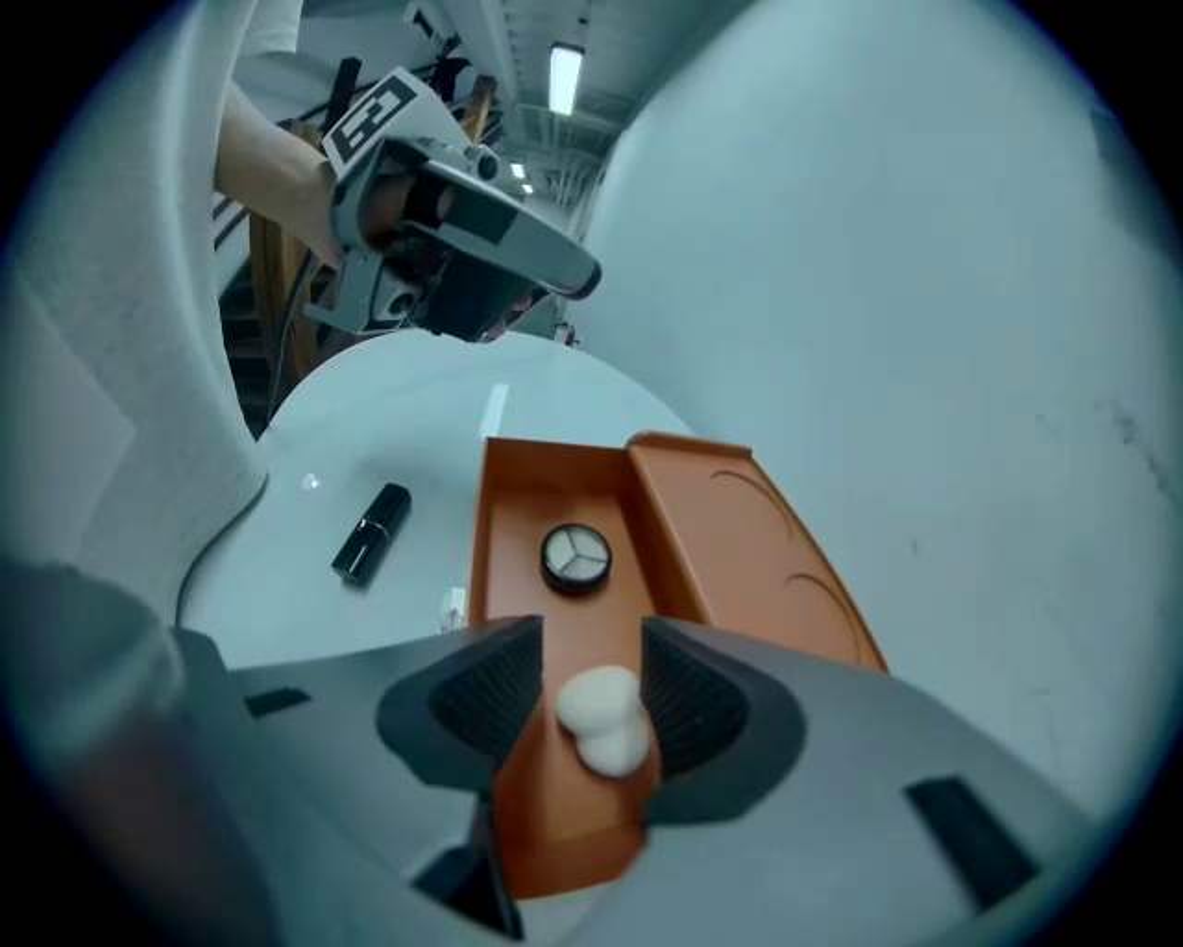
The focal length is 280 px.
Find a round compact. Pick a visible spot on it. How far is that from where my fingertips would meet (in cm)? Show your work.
Where the fingertips would meet: at (576, 607), depth ≈ 10.7 cm
Round compact: at (577, 557), depth ≈ 18.4 cm
Ahead = object depth - fingertip depth = 18.4 - 10.7 = 7.7 cm
Right of the fingertips ≈ -0.4 cm
Down from the fingertips ≈ 0.2 cm
Straight-line distance = sqrt(ahead^2 + right^2 + down^2) = sqrt(7.7^2 + (-0.4)^2 + 0.2^2) = 7.7 cm
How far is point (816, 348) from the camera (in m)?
0.257
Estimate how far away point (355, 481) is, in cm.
19.3
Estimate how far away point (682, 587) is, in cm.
15.1
